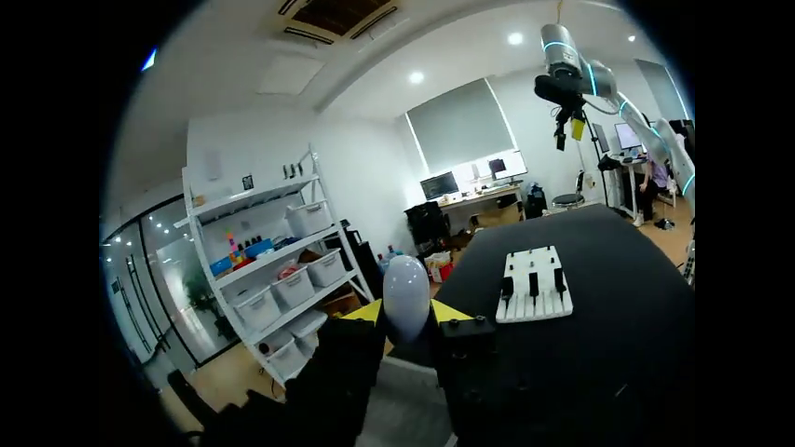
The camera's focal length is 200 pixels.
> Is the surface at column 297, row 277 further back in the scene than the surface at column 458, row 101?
no
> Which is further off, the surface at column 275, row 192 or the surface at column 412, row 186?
the surface at column 412, row 186
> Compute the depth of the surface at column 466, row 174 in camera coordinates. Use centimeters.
303 centimeters
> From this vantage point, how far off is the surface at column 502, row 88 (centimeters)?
222 centimeters
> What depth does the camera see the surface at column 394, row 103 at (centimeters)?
267 centimeters
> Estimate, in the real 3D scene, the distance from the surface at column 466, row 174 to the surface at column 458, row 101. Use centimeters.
127 centimeters
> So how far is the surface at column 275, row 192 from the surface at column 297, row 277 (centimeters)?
71 centimeters
